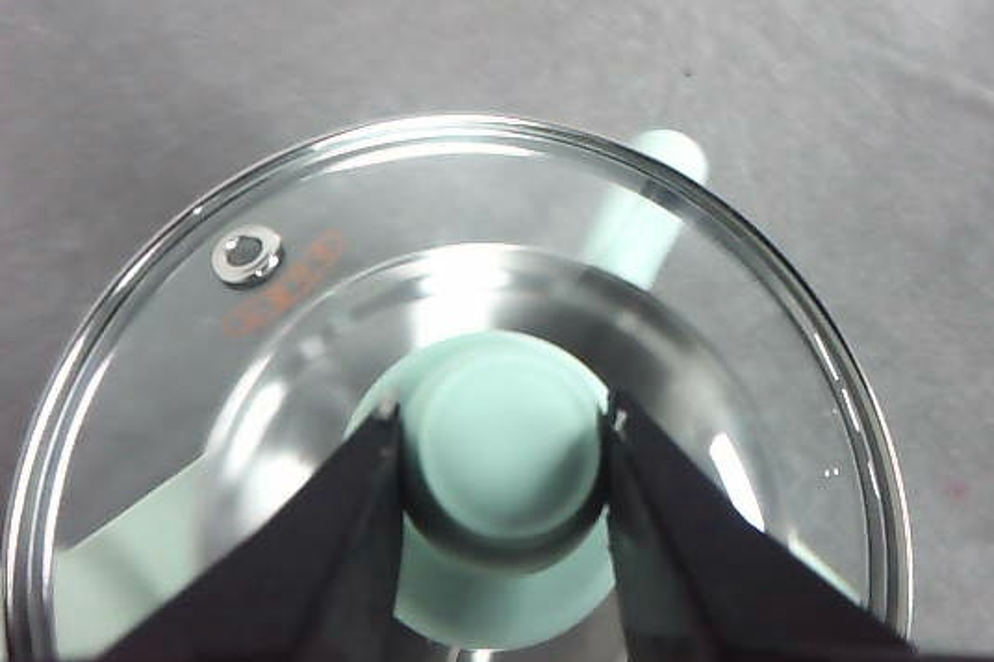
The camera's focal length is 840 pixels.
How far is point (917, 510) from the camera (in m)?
0.38
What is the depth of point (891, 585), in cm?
15.0
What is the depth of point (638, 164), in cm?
19.5
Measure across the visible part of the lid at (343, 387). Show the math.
Actual size ≈ 15.6 cm
Opposite edges: (51, 383), (873, 396)
Size in the image = √((873 - 51)² + (396 - 383)²) = 822 px
